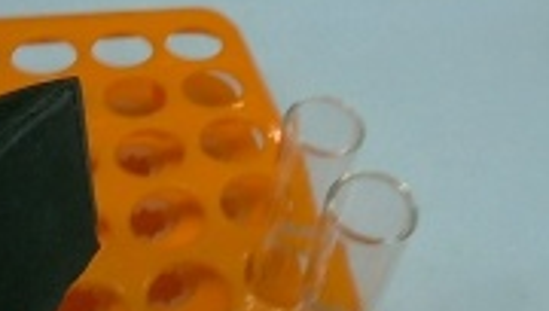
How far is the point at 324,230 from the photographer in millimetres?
109

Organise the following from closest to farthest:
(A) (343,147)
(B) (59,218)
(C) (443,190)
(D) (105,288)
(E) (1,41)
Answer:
(B) (59,218) < (A) (343,147) < (D) (105,288) < (E) (1,41) < (C) (443,190)

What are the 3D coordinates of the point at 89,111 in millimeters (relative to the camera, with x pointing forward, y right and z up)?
(192, -51, 13)

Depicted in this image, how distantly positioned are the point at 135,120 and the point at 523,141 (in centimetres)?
17.2

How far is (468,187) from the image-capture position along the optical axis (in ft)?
0.841

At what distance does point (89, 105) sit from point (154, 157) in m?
0.025

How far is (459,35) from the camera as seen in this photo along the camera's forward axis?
329 millimetres

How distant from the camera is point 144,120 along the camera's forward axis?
0.191 m

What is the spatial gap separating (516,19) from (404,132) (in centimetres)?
12.7

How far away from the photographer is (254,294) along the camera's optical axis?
15.8 centimetres

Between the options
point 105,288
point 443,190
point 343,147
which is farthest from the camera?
point 443,190

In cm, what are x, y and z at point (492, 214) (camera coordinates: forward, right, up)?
(24.8, 8.3, -2.3)

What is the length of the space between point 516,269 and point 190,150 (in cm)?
12.6

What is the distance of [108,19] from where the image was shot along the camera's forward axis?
0.219 meters

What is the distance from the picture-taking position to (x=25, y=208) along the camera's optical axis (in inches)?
2.92

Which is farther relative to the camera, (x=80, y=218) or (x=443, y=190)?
(x=443, y=190)

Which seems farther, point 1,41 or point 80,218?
point 1,41

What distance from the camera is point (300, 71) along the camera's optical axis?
29.1 cm

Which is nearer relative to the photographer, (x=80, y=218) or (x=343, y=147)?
(x=80, y=218)

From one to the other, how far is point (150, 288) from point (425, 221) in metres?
0.119

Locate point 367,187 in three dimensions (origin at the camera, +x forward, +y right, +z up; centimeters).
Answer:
(11.2, 1.6, -0.5)

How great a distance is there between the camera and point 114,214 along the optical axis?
16.8 cm
